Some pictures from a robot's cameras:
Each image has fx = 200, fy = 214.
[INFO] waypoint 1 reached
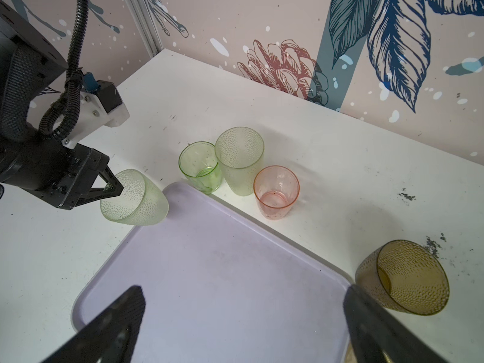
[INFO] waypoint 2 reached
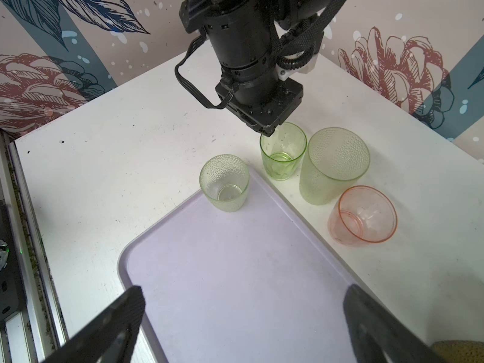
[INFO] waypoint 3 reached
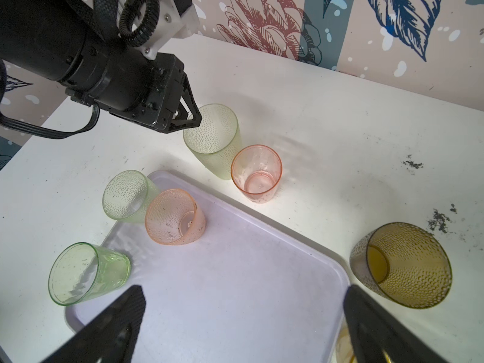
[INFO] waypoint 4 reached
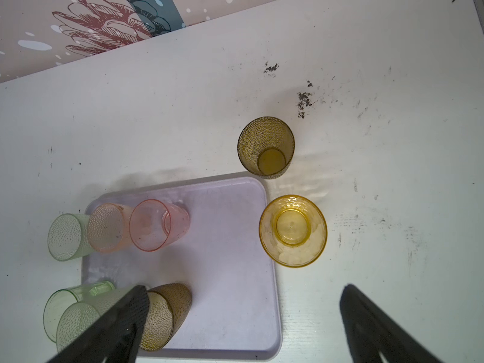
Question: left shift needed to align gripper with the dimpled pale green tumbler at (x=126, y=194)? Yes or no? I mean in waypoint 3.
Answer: Yes.

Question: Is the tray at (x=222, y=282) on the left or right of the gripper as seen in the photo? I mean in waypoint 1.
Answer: Confirmed: left.

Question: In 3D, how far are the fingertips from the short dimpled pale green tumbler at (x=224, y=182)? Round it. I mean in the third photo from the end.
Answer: 0.28 m away.

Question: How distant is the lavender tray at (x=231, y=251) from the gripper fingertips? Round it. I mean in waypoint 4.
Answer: I'd put it at 0.27 m.

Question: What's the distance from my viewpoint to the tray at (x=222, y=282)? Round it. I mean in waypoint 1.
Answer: It's roughly 0.33 m from the lens.

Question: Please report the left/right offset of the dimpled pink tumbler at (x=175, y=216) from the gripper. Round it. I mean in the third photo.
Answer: For the dimpled pink tumbler at (x=175, y=216): 0.11 m to the left.

